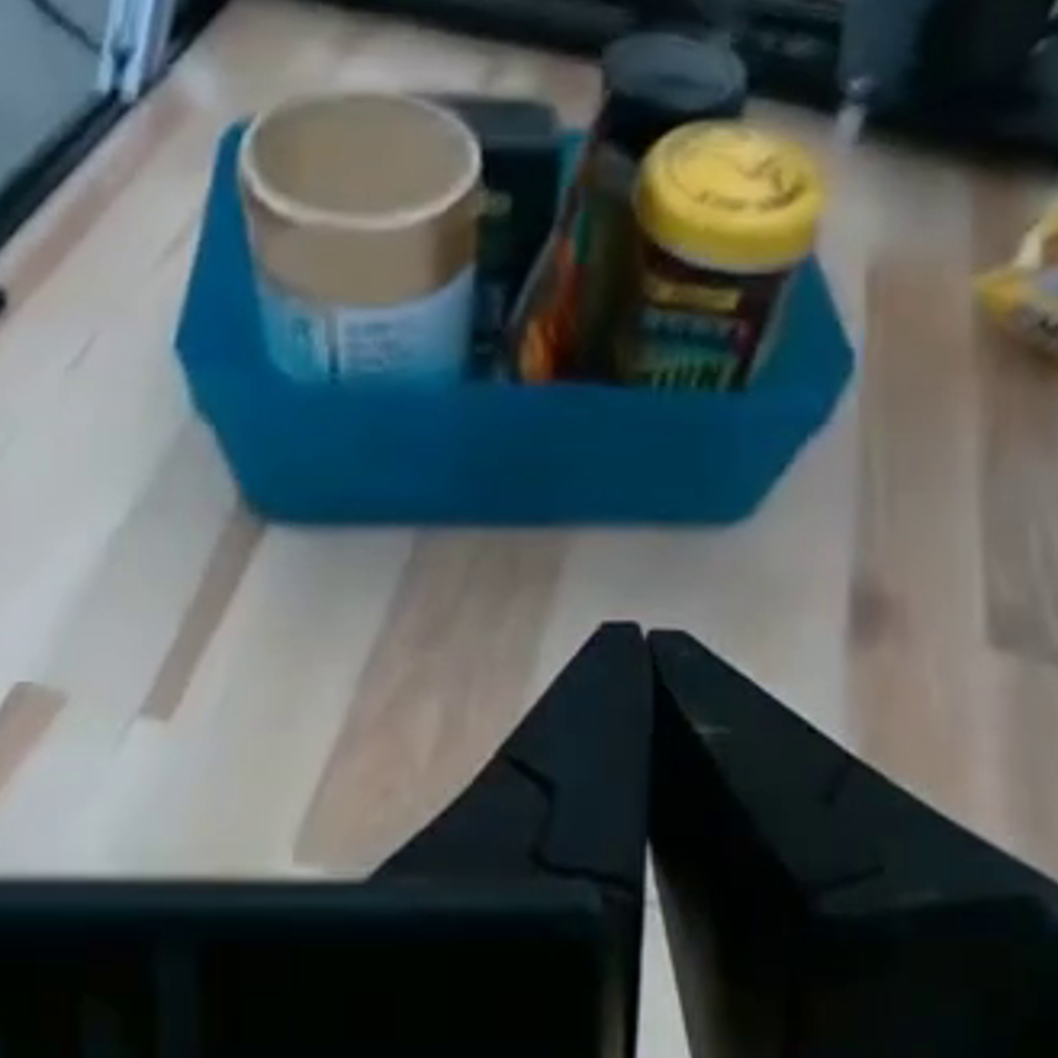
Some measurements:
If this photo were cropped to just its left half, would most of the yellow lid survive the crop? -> No
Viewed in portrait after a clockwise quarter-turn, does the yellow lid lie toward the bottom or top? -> Bottom
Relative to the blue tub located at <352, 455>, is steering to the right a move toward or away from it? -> Away from
